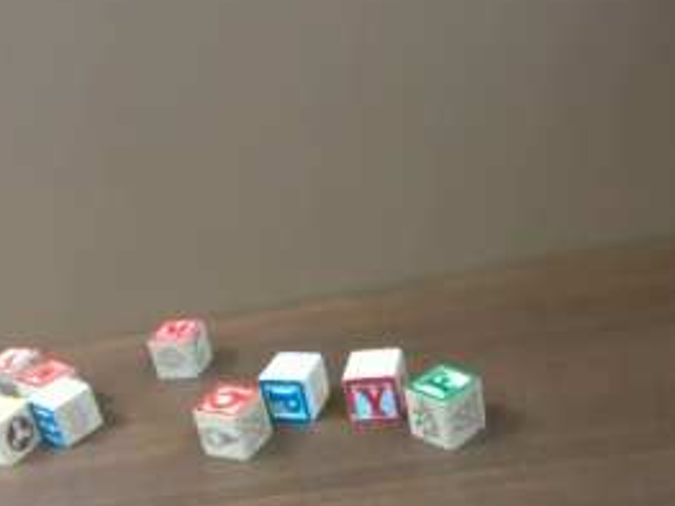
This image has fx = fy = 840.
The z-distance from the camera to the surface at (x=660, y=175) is 60.4 centimeters.
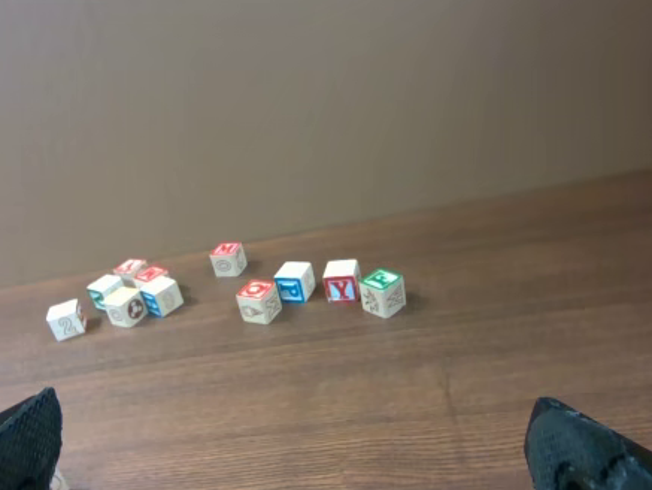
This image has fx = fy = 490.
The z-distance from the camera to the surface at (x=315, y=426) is 33.8 centimeters.
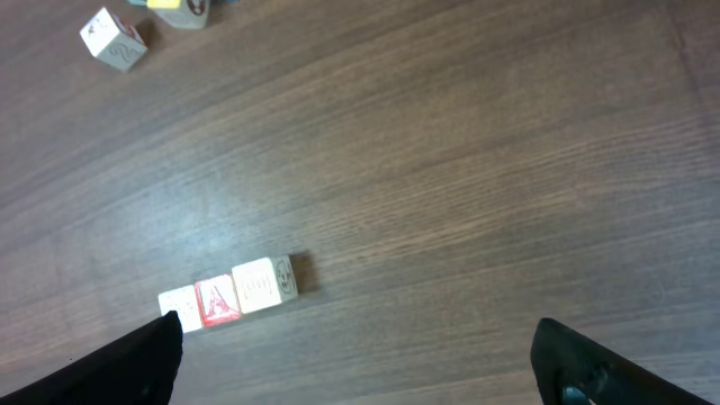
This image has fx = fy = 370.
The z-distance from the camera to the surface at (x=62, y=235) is 31.3 centimeters.
